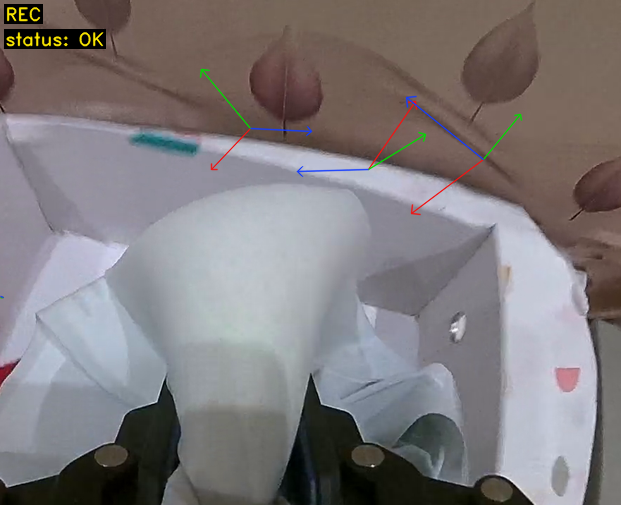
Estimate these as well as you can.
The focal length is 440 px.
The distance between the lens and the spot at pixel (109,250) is 29.2 cm.
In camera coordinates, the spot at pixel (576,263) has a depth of 43.4 cm.
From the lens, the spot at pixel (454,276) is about 26.2 cm away.
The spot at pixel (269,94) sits 33.4 cm from the camera.
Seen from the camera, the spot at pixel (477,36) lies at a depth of 25.0 cm.
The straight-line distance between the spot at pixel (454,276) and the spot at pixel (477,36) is 15.9 cm.
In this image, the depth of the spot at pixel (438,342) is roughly 26.5 cm.
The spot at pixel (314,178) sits 21.9 cm from the camera.
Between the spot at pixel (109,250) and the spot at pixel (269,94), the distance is 17.5 cm.
